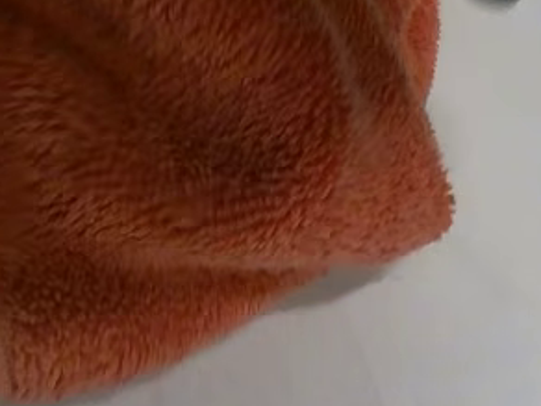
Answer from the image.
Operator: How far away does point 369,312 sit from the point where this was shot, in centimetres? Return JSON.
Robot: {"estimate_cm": 18.3}
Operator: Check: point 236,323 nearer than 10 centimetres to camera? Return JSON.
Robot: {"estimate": false}
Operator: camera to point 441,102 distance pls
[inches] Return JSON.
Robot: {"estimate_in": 9.6}
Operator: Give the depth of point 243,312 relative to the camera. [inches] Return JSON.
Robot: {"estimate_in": 6.0}
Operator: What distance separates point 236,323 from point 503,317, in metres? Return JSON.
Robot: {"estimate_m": 0.102}
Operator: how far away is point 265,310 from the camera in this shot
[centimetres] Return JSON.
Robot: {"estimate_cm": 16.1}
